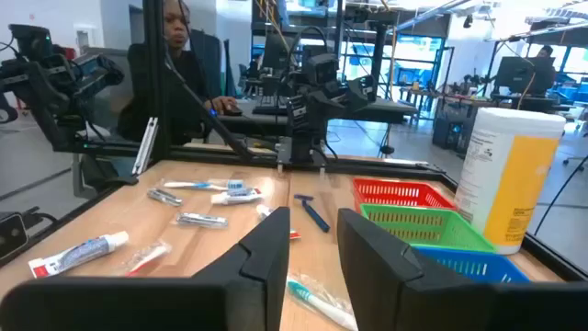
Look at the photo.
the spot at 136,206 camera distance ... 515 mm
the spot at 479,226 camera distance ... 455 mm
the spot at 180,87 camera distance ... 718 mm
the spot at 428,140 camera distance ... 4903 mm
the spot at 484,43 camera distance ... 4344 mm
the spot at 460,36 camera distance ... 4476 mm
